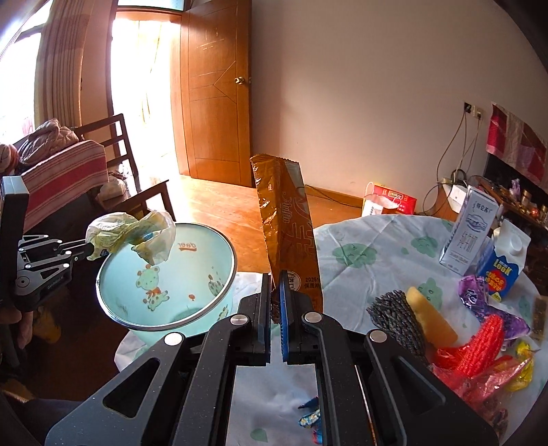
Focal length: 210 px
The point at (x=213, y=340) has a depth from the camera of 0.065 metres.
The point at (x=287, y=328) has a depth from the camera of 0.077 metres.
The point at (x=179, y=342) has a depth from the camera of 0.062 metres.
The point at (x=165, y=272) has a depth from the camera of 0.391 metres.
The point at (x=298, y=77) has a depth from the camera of 1.334 metres.
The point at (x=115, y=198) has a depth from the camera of 0.832 metres.
